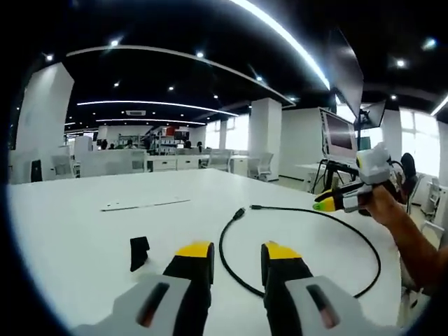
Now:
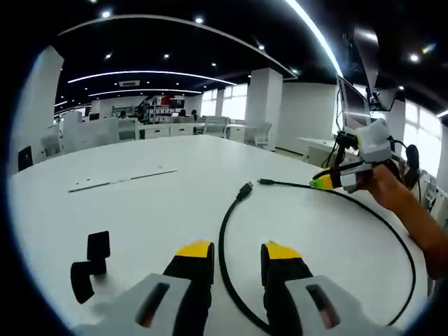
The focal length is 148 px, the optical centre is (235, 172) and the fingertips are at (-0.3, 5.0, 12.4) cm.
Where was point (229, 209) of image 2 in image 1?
[228, 225]
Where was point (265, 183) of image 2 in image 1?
[256, 208]
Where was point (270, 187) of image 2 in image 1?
[260, 211]
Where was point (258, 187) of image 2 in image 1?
[250, 211]
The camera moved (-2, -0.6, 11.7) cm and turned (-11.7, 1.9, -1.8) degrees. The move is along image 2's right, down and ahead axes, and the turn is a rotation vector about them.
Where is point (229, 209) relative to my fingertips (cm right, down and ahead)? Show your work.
Match in image 1: (228, 225)
Lens distortion: too large to triangulate
Depth by eye: about 20.8 cm
Right of the camera = (x - centre x) * depth / focal length = (229 - 235) * 20.8 / 148 = -0.8 cm
Down from the camera = (y - centre y) * depth / focal length = (209 - 172) * 20.8 / 148 = 5.2 cm
From the fingertips = (right, down, depth) - fingertips = (-0.8, 5.2, 20.8) - (-0.3, 5.0, 12.4) = (-0.5, 0.2, 8.4) cm
Between the fingers? no
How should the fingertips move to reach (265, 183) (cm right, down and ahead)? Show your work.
Match in image 1: (256, 208)
Lens distortion: small
Corrected for the turn = (256, 208) rotated by (11.7, -1.9, 1.8) degrees = (250, 178)
Parallax in x = 250 - 265 = -15 px
Pixels from centre = 250 - 235 = 15 px
Depth = (focal length * move right - pixels from centre * move ahead) / parallax = (148 * (-2) - 15 * 11.7) / (-15) = (-296 - 175.5) / (-15) = -471.5 / (-15) = 31.4 cm
Right of the camera: about 6.6 cm
Down from the camera: about 2.3 cm
From the fingertips = (right, down, depth) - fingertips = (6.6, 2.3, 31.4) - (-0.3, 5.0, 12.4) = (6.9, -2.7, 19.0) cm
Between the fingers? no
